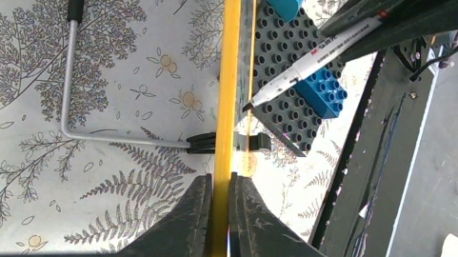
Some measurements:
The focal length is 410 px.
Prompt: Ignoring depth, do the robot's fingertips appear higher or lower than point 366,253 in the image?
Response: higher

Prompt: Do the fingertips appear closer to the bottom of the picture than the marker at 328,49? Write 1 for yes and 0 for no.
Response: 1

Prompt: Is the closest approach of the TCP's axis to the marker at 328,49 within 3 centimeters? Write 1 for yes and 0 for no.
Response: 0

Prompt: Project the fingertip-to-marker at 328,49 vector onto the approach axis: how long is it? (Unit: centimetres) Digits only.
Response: 8.4

